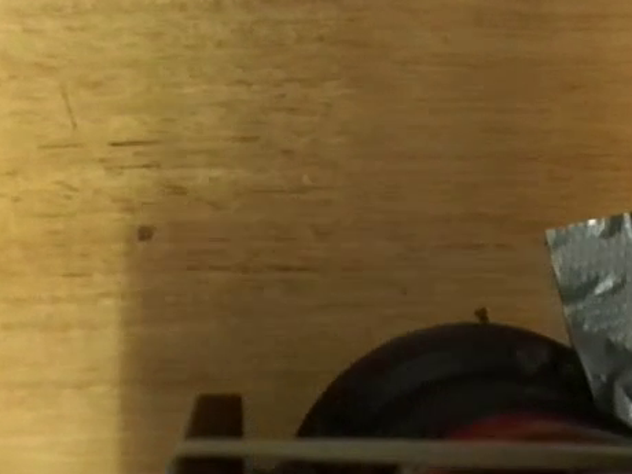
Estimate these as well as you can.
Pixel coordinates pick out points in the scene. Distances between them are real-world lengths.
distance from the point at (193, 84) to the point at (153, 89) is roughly 1.0 cm
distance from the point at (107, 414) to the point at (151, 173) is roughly 6.4 cm
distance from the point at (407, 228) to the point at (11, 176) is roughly 10.4 cm
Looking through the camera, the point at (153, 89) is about 26.4 cm away.
